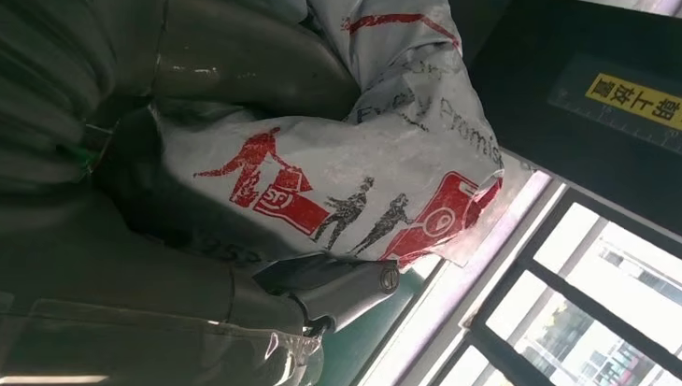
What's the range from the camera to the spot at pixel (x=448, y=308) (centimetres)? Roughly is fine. Around 302 cm
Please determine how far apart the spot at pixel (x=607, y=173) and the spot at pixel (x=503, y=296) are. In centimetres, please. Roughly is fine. Around 296 cm
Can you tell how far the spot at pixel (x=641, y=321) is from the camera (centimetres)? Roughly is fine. Around 230 cm
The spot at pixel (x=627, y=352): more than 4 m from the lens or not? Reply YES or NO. NO
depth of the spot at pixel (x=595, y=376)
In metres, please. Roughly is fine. Around 2.38 m
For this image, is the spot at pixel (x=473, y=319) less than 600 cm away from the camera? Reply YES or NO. YES
